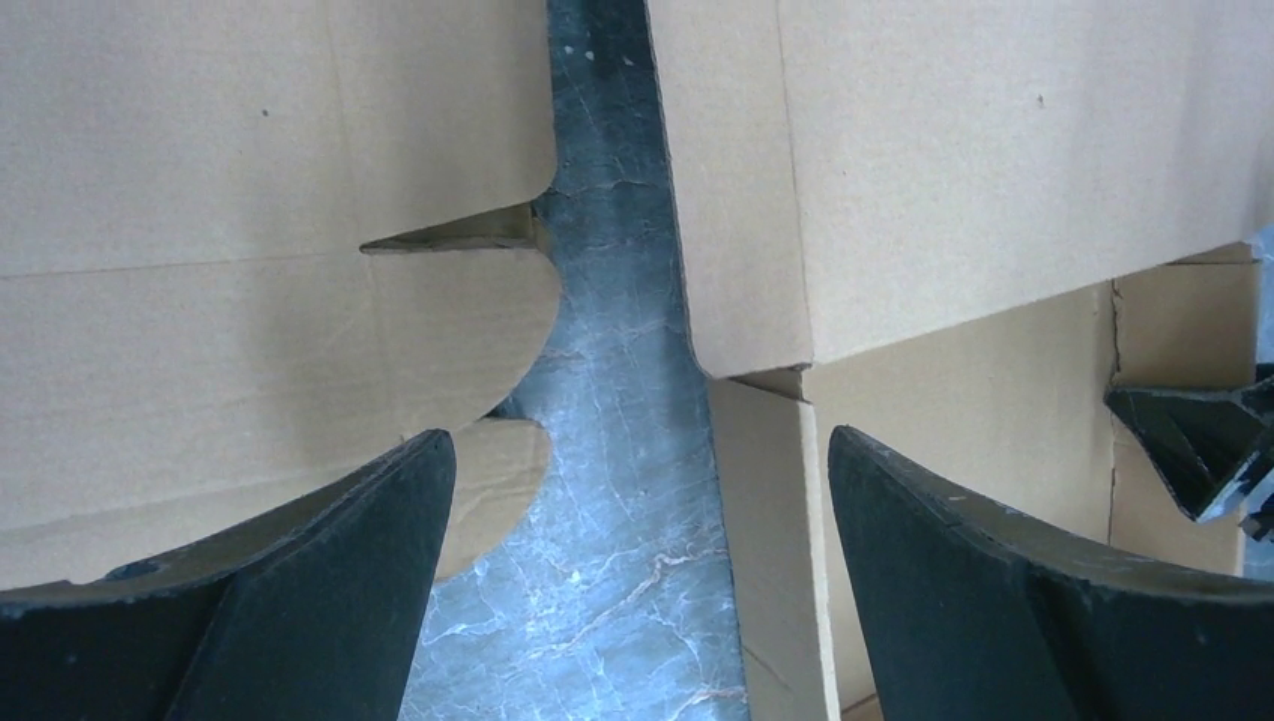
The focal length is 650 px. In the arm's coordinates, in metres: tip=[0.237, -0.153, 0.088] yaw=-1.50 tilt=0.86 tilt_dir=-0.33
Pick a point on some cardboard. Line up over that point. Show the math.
Cardboard: pixel (957, 158)
Where the gripper would land: (542, 393)
Gap right in the picture ≈ 0.117 m
Gap up in the picture ≈ 0.075 m
Picture right, in the arm's axes = (cos(yaw), sin(yaw)) = (cos(-1.50), sin(-1.50)) = (0.071, -0.997)
Picture up, in the arm's axes = (-sin(yaw), cos(yaw)) = (0.997, 0.071)
Move = gap right × picture right + gap up × picture up = 0.117 × (0.071, -0.997) + 0.075 × (0.997, 0.071) = (0.083, -0.111) m
Target = tip + move = (0.237, -0.153) + (0.083, -0.111) = (0.320, -0.264) m
Length of the move = √(0.083² + (-0.111)²) = 0.139 m
Already lined up (within 0.02 m)? 0.139 ≥ 0.02, so no
